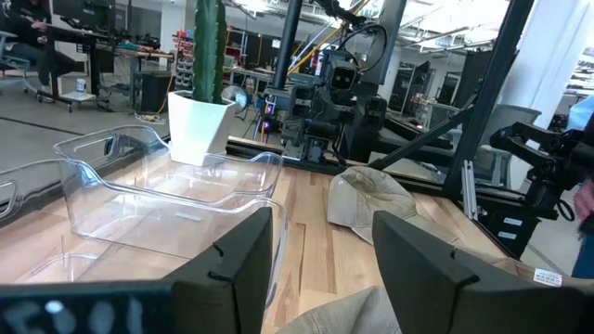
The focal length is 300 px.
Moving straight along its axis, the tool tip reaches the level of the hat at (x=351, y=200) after 0.268 meters.
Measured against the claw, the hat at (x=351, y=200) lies right.
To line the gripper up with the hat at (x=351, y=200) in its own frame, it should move 0.058 meters right and 0.121 meters down.
